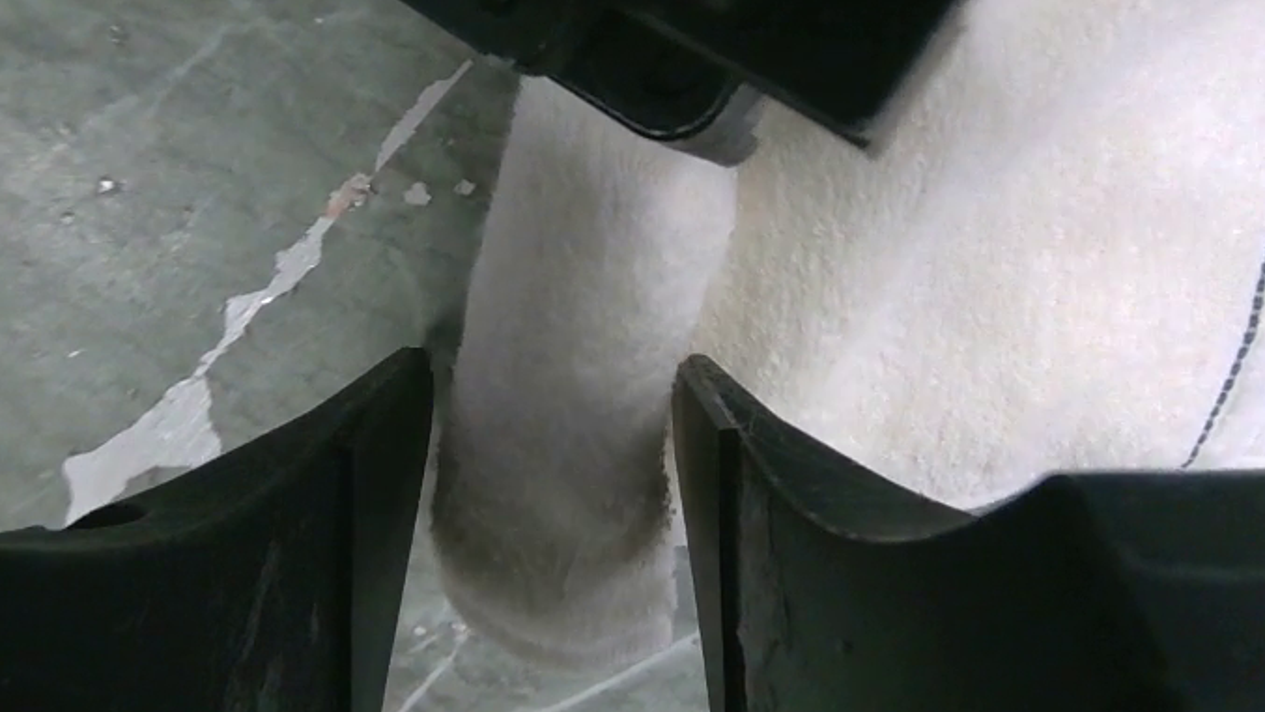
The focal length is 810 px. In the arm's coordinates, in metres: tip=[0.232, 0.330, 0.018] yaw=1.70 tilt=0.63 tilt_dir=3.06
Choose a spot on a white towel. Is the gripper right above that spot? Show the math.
White towel: pixel (583, 298)
Going straight down, the gripper lands at: (551, 374)
Offset right in the picture: about 0.004 m
Offset up in the picture: about 0.020 m
Picture right, in the arm's axes = (cos(yaw), sin(yaw)) = (cos(1.70), sin(1.70)) = (-0.129, 0.992)
Picture up, in the arm's axes = (-sin(yaw), cos(yaw)) = (-0.992, -0.129)
Move = offset right * picture right + offset up * picture up = 0.004 * (-0.129, 0.992) + 0.020 * (-0.992, -0.129) = (-0.020, 0.001) m
Goal = tip + move = (0.232, 0.330) + (-0.020, 0.001) = (0.212, 0.331) m
Length of the move = sqrt((-0.020)^2 + 0.001^2) = 0.02002 m
Lined up (within 0.02 m)? 0.02002 >= 0.02, so no
